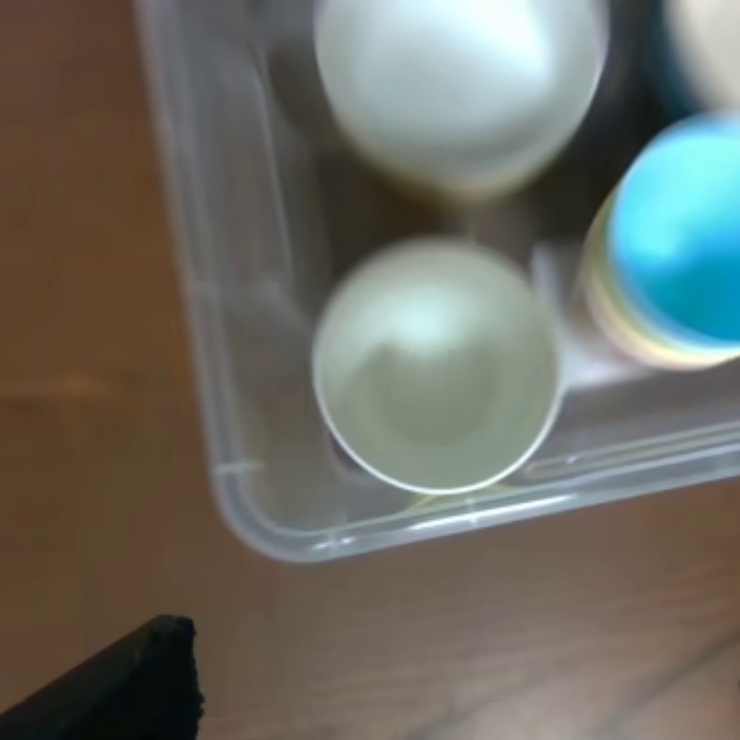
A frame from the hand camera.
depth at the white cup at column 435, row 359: 22.0 cm.
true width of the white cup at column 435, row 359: 7.5 cm.
